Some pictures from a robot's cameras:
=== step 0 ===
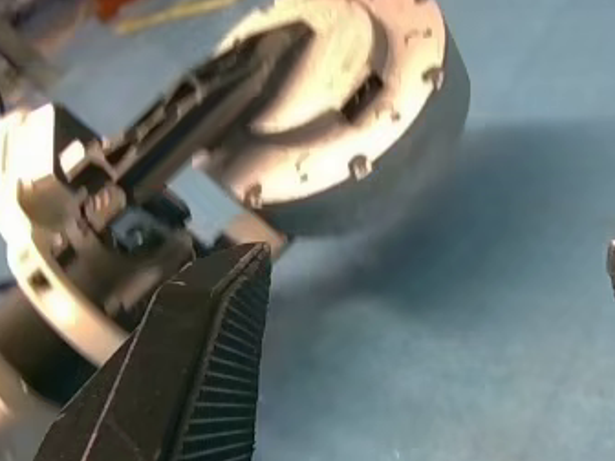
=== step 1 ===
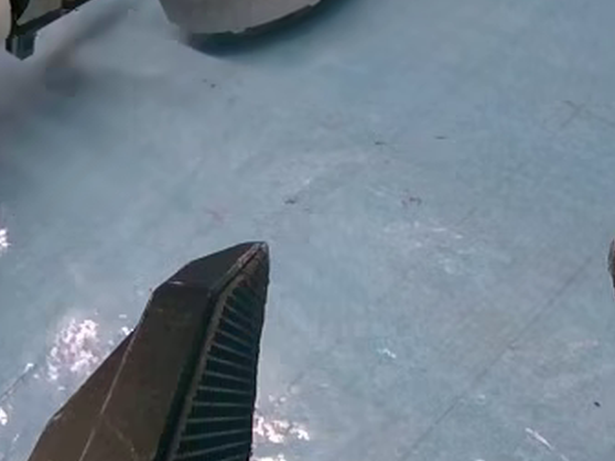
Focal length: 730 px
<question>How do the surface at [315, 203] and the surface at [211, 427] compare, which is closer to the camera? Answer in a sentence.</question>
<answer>Of the surface at [315, 203] and the surface at [211, 427], nearest the camera position is the surface at [211, 427].</answer>
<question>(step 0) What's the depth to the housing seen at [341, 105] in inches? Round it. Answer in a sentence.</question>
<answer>The distance between the lens and the housing seen at [341, 105] is 8 in.</answer>
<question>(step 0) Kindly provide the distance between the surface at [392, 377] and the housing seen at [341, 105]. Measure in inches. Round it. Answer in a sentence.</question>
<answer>The surface at [392, 377] and the housing seen at [341, 105] are 4 in apart.</answer>
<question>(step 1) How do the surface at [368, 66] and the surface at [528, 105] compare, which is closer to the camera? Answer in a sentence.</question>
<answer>For the surface at [368, 66] versus the surface at [528, 105], closer to the camera is the surface at [528, 105].</answer>
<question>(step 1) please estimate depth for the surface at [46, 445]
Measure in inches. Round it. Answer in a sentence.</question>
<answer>Looking through the camera, the surface at [46, 445] is about 3 in away.</answer>
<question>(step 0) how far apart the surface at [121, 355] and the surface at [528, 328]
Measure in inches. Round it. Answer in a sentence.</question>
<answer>The estimated distance from the surface at [528, 328] to the surface at [121, 355] is 6 in.</answer>
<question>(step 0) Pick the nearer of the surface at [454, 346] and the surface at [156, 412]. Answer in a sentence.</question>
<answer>Of the two, the surface at [454, 346] and the surface at [156, 412], the one nearest the camera is the surface at [156, 412].</answer>
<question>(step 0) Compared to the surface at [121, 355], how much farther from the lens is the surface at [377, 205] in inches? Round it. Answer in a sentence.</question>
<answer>The difference in camera distance, the surface at [377, 205] minus the surface at [121, 355], is 5 in.</answer>
